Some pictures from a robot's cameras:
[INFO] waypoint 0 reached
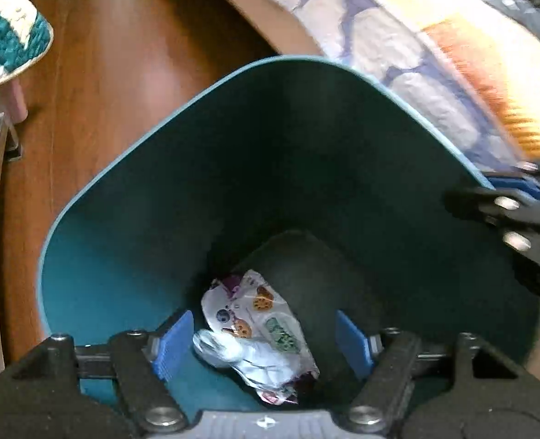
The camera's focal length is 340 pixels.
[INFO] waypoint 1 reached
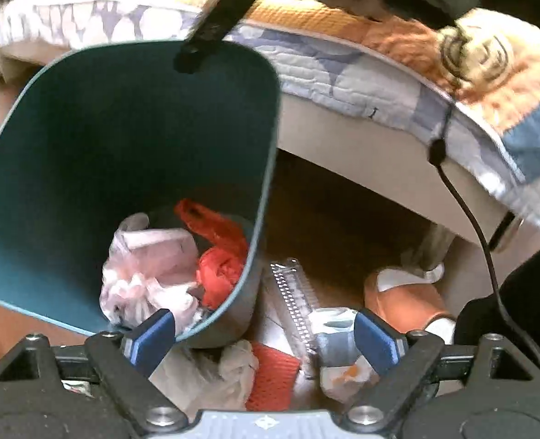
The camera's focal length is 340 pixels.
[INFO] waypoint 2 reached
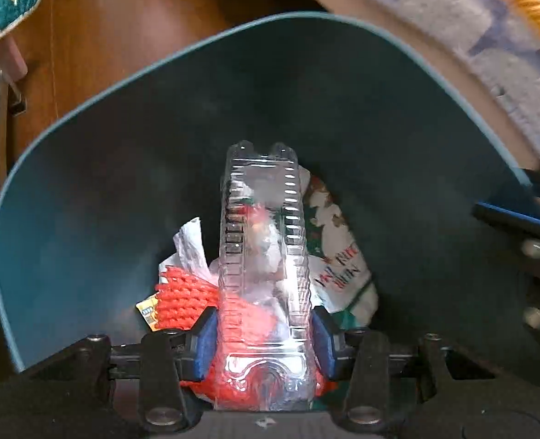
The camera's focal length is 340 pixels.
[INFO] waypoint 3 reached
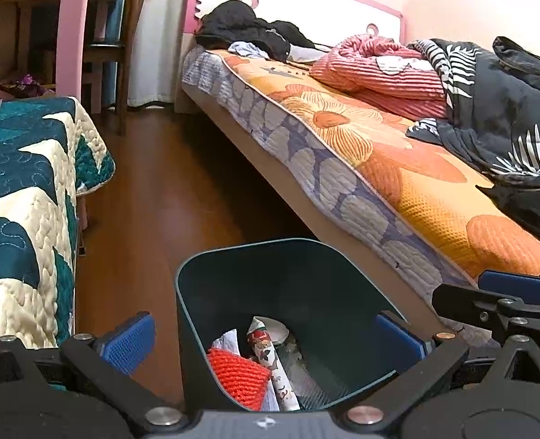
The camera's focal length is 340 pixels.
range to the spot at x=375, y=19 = 75.1in.
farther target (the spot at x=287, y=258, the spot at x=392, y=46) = The spot at x=392, y=46.
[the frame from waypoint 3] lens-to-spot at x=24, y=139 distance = 14.3in.
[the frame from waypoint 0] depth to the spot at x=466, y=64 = 9.4in.
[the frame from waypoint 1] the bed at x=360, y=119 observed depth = 13.6in.
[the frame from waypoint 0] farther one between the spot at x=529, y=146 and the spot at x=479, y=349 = The spot at x=529, y=146.
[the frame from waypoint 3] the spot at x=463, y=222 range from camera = 15.5in.
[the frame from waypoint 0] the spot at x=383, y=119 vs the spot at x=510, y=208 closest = The spot at x=510, y=208.
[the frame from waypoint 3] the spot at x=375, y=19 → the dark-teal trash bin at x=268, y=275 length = 83.3in.
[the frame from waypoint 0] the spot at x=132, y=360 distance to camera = 3.1in.
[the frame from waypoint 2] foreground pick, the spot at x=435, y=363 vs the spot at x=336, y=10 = The spot at x=435, y=363.
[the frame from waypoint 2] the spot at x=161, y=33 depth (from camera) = 22.8in.
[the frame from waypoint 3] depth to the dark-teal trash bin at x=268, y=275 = 18.3in.
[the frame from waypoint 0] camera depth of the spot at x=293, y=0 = 16.9in.
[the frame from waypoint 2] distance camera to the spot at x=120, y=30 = 22.6in.
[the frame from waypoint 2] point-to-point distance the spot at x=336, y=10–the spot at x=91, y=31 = 20.0in.
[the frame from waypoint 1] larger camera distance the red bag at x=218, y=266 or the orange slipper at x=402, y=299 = The orange slipper.
